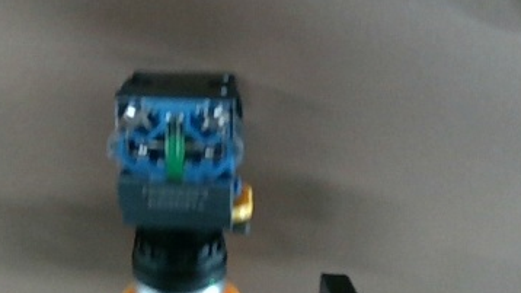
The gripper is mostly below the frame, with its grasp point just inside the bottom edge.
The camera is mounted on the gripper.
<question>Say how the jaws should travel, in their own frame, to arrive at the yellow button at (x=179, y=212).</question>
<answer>right by 6 millimeters, up by 23 millimeters and back by 1 millimeter</answer>
